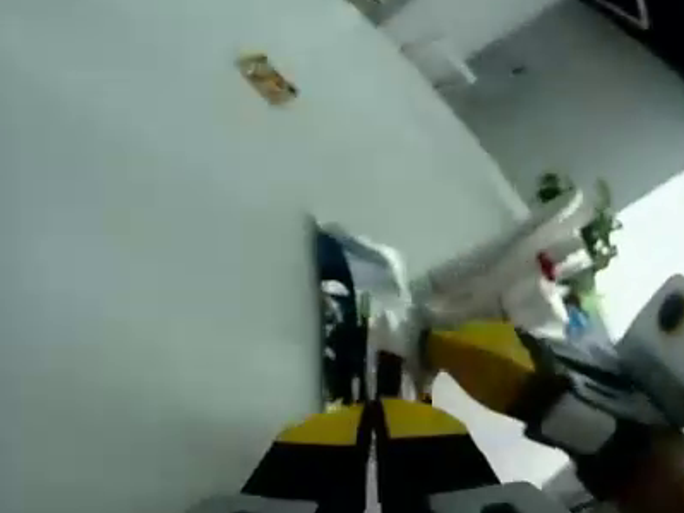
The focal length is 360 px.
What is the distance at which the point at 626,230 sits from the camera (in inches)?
76.66

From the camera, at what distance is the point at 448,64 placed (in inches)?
46.81

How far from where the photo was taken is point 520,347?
145 millimetres

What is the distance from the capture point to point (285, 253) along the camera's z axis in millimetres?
246

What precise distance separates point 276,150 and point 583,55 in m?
3.549

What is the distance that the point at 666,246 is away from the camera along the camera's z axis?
170.6 centimetres

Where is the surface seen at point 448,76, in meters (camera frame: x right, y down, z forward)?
(0.428, -0.726, 1.306)

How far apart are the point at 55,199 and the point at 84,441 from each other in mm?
111

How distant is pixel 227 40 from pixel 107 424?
1.146ft

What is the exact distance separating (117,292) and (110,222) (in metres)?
0.037

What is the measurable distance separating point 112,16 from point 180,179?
0.546 ft

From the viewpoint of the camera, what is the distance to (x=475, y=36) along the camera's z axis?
8.130 feet

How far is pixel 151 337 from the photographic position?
15.0 cm

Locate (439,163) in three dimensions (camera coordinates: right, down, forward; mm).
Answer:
(188, -177, 669)

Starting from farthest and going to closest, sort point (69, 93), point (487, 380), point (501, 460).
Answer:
point (501, 460)
point (69, 93)
point (487, 380)

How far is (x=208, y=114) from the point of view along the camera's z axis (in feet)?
0.811

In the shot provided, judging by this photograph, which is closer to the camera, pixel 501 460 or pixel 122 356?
pixel 122 356

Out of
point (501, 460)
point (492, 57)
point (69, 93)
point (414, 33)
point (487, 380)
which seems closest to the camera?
point (487, 380)

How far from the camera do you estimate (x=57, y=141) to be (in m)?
0.144

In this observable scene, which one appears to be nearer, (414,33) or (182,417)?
(182,417)

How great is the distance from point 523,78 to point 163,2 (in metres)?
3.476

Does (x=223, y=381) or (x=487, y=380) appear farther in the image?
(x=223, y=381)

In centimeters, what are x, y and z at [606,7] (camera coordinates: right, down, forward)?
(264.5, -246.0, 228.1)
